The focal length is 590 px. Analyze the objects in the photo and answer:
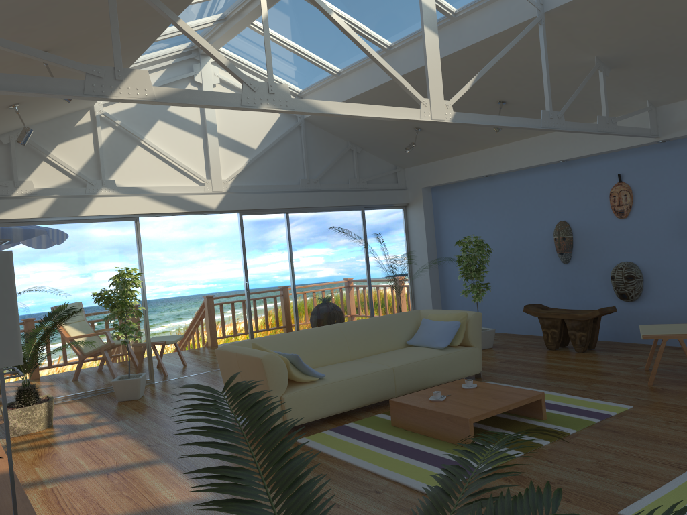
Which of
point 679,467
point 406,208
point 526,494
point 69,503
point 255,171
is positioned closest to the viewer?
point 526,494

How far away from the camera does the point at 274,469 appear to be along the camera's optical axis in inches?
51.7

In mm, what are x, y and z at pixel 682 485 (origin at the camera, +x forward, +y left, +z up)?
(3042, -1734, -1168)

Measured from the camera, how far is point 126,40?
459 centimetres

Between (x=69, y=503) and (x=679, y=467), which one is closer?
(x=679, y=467)

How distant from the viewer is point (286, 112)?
11.8 ft

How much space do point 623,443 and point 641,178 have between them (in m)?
3.83

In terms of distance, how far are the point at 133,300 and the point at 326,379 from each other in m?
3.24

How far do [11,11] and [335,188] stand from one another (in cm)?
577

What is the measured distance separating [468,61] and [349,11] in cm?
135

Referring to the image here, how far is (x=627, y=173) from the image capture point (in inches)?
264

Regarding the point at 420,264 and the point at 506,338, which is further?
the point at 420,264

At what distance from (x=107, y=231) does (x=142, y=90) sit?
13.5 ft

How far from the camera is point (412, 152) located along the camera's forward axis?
871 cm

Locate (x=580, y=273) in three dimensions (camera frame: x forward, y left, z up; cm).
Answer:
(728, -290, -20)

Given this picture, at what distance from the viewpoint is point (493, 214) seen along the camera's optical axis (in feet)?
27.2

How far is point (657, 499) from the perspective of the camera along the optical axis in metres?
2.92

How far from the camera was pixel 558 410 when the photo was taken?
4480 mm

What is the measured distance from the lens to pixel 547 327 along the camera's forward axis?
6.86m

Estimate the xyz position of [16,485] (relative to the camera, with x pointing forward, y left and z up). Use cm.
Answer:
(265, 145, -102)

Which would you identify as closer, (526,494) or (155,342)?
(526,494)

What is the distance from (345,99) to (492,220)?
2.66 meters

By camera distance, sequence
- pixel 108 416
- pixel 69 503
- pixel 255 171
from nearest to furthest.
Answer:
pixel 69 503 → pixel 108 416 → pixel 255 171
